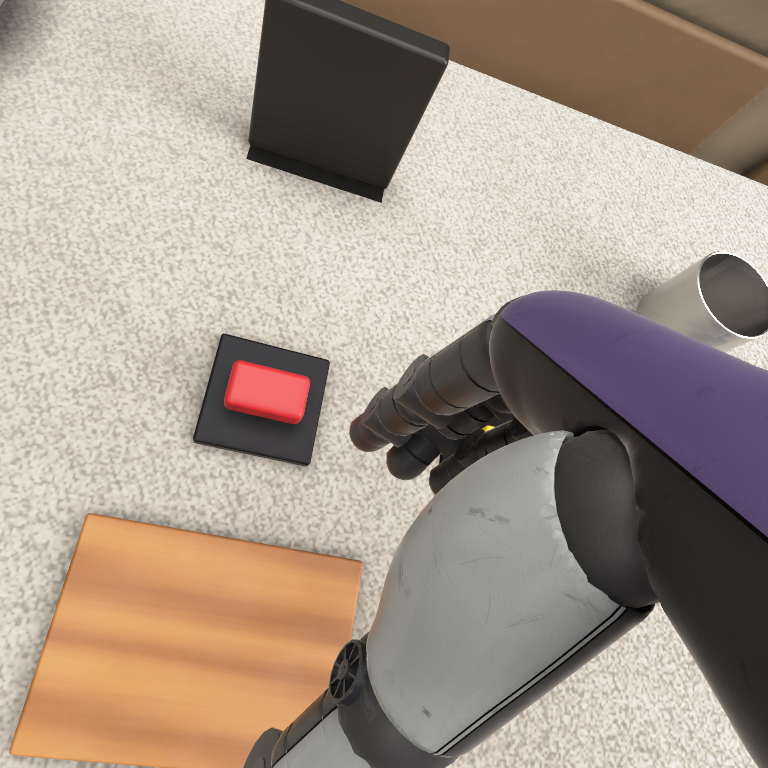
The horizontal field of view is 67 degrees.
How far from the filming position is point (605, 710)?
0.522 m

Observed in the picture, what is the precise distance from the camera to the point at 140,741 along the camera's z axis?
1.333 feet

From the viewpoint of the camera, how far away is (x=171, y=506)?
0.468 metres

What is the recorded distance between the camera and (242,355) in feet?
1.683

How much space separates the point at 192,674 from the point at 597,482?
1.336 ft

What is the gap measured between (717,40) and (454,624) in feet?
3.348

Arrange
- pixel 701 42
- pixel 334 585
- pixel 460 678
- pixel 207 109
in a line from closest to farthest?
pixel 460 678 → pixel 334 585 → pixel 207 109 → pixel 701 42

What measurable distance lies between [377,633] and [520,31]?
0.958 m

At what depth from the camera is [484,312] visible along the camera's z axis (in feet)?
2.021

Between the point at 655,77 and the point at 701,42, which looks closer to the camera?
the point at 701,42

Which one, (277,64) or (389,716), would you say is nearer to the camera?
(389,716)

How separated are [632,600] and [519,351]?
8.0cm

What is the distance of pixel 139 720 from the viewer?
0.410 metres

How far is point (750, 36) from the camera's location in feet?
2.812

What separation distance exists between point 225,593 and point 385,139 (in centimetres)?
42.7

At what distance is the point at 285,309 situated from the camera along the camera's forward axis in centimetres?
54.9

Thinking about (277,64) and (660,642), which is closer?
(277,64)

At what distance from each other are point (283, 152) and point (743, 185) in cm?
64.2

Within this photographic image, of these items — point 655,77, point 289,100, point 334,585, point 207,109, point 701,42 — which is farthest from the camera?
point 655,77

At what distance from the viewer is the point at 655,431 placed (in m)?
0.115

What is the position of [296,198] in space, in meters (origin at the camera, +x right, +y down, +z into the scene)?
(-0.089, -0.188, 0.590)

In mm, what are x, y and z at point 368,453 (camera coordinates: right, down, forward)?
(-14, 63, 530)

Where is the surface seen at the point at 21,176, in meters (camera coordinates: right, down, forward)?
(-0.319, -0.183, 0.514)
